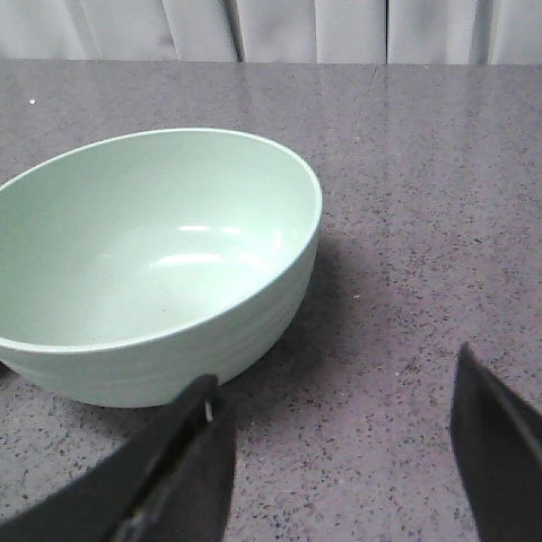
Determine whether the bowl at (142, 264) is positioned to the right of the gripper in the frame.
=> No.
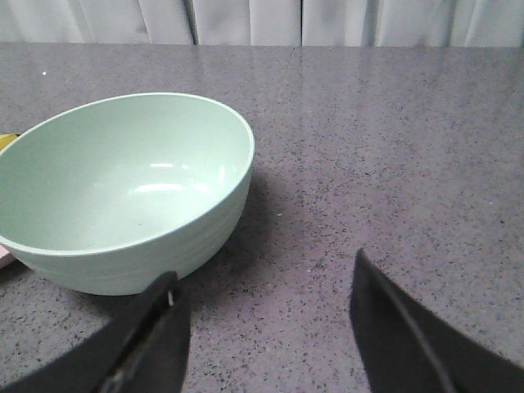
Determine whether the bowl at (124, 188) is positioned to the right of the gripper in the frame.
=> No.
